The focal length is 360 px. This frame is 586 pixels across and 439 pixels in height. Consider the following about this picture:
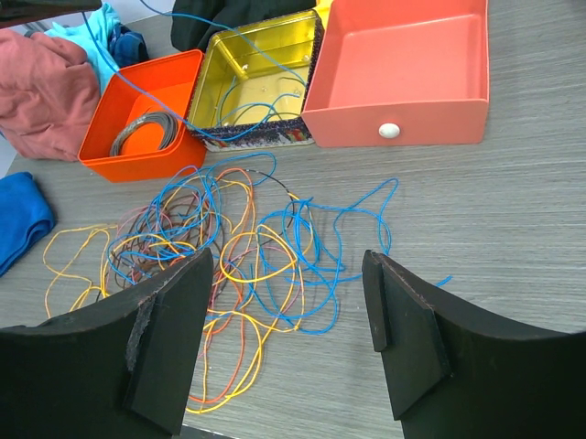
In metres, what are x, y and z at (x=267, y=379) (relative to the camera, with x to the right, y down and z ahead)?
(-0.026, 0.157, 0.350)

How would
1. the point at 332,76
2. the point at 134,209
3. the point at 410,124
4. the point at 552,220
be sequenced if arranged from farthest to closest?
1. the point at 134,209
2. the point at 332,76
3. the point at 410,124
4. the point at 552,220

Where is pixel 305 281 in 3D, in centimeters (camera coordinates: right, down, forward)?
(1.1, 6.5, 37.5)

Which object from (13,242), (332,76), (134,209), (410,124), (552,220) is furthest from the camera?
(13,242)

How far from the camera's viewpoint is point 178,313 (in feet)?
0.353

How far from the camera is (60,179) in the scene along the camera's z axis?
61.3 centimetres

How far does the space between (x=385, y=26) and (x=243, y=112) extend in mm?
227

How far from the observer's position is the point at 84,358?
61 millimetres

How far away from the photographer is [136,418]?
83 mm

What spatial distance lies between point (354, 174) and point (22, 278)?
0.522m

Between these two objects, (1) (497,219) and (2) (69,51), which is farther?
(2) (69,51)

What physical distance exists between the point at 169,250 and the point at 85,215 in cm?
20.0

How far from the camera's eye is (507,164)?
35.5cm

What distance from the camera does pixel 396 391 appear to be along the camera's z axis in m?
0.109

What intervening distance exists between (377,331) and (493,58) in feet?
1.353

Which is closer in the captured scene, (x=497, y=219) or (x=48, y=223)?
(x=497, y=219)

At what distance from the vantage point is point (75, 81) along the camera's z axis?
55.3cm

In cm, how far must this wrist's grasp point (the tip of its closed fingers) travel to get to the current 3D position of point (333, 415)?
23.3

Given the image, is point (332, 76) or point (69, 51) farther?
point (69, 51)

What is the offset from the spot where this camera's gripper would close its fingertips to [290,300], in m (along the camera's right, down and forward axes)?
(-0.001, 0.067, 0.226)

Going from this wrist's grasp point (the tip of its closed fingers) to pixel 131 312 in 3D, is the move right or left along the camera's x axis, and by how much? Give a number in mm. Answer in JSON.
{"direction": "left", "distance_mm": 35}

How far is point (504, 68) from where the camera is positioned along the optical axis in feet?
1.314

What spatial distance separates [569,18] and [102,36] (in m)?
0.706

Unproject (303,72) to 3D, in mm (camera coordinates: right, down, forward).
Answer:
(13, -206, 502)

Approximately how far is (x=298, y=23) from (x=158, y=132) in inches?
10.55

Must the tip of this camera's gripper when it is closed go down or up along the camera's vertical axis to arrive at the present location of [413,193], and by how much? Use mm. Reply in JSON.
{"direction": "up", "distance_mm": 45}

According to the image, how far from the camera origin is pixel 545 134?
1.162ft
